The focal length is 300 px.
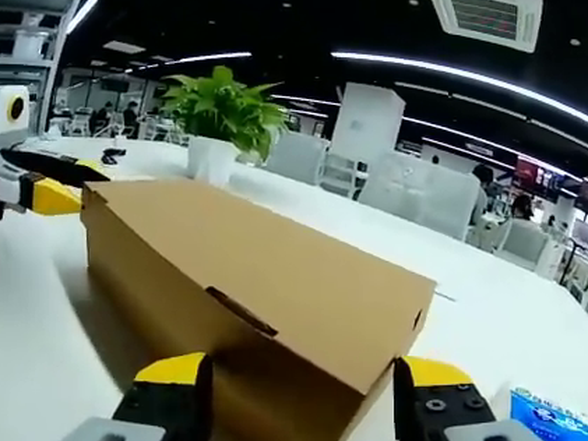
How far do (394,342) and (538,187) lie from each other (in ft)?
11.251

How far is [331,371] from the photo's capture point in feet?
0.295

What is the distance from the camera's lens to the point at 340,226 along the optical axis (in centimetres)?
69.2

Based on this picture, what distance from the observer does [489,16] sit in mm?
1543

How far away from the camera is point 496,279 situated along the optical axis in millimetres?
576

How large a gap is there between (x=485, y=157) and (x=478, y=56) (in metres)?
2.658

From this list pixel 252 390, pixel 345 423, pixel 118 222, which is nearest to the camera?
pixel 345 423

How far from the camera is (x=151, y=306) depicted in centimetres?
16.1

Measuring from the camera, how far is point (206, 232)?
0.623ft

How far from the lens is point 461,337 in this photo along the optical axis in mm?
303

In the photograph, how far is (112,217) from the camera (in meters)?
0.182

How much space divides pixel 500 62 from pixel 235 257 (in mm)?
3663

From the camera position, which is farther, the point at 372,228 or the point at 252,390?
the point at 372,228

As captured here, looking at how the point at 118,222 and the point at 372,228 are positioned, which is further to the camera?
the point at 372,228

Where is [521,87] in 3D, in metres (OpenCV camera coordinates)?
(2.840, -1.688, 2.566)

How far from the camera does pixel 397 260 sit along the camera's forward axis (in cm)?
53.9

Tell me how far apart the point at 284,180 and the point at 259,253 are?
3.504ft

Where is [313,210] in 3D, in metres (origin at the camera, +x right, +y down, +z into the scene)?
(0.053, -0.028, 0.797)

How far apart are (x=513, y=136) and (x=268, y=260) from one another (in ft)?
19.926

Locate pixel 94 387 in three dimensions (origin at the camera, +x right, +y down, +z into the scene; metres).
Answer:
(-0.127, 0.105, 0.132)

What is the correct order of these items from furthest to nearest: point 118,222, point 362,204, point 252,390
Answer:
point 362,204 > point 118,222 > point 252,390

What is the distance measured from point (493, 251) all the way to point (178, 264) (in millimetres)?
2745

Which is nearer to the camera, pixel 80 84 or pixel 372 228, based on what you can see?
pixel 372 228
